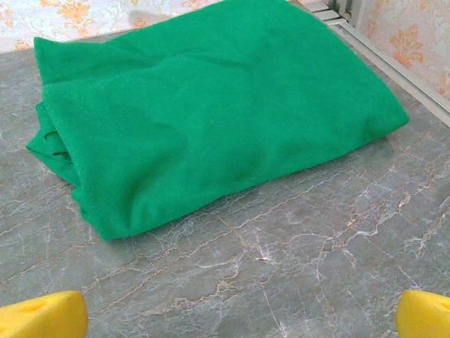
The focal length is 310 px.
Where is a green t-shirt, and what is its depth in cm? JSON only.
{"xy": [214, 111], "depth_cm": 20.6}
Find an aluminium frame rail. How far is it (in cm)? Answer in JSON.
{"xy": [428, 87], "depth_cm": 30.1}
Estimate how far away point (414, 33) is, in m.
0.35
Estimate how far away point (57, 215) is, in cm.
19.7
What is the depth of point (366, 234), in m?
0.18
